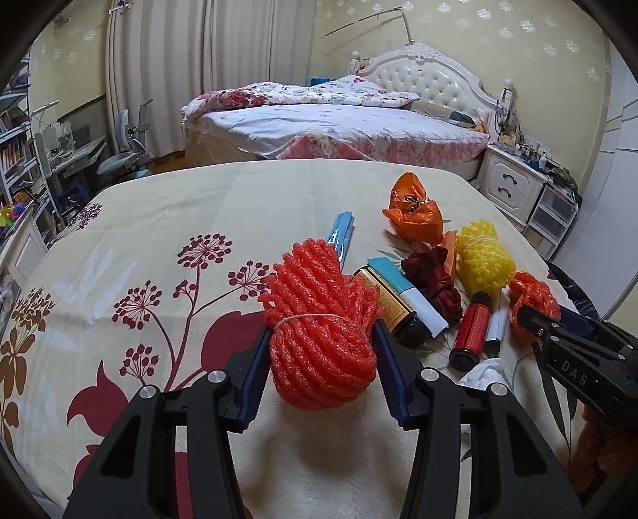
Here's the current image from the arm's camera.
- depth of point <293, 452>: 10.7 centimetres.
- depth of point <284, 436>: 11.4 centimetres.
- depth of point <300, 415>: 12.4 centimetres.
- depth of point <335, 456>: 10.7 centimetres.
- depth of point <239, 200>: 29.5 centimetres.
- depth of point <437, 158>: 101.6 centimetres.
